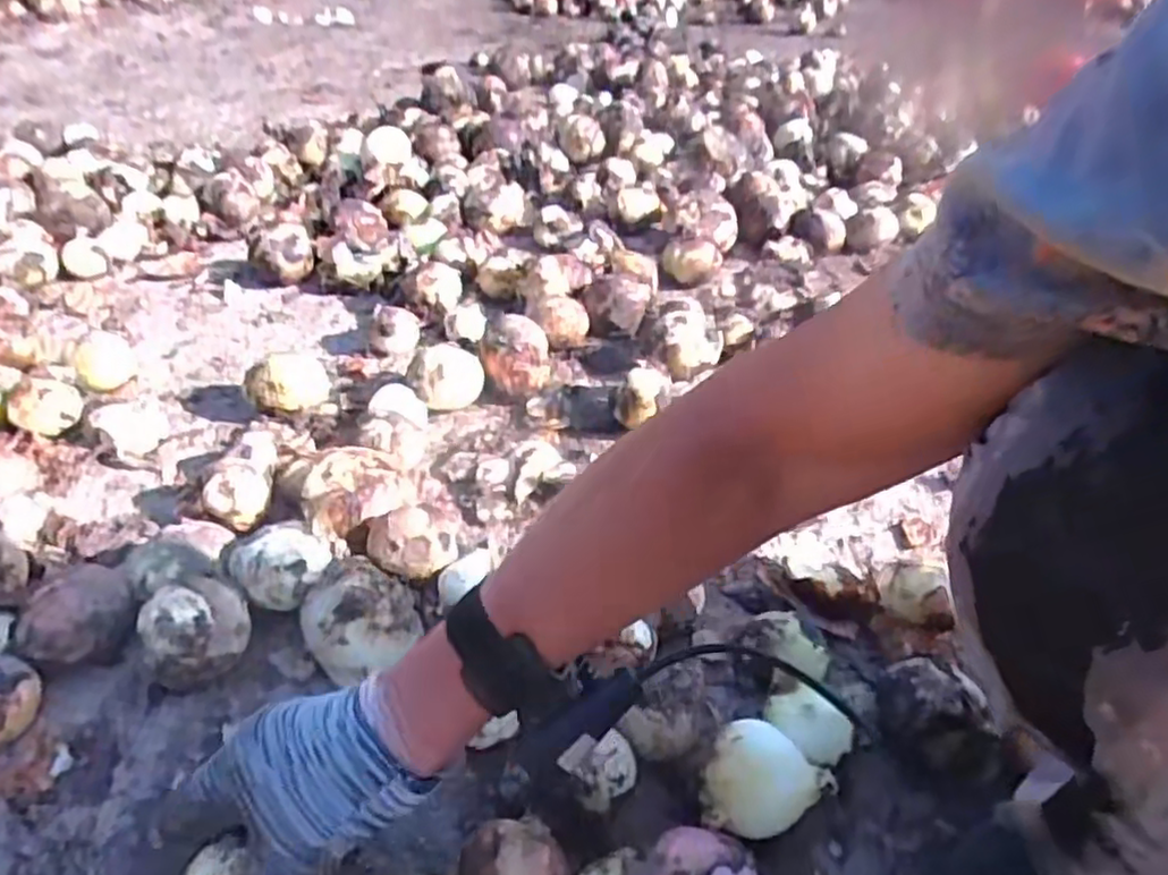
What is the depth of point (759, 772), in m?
0.414
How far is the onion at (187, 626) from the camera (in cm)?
50.5
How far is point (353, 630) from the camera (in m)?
0.500
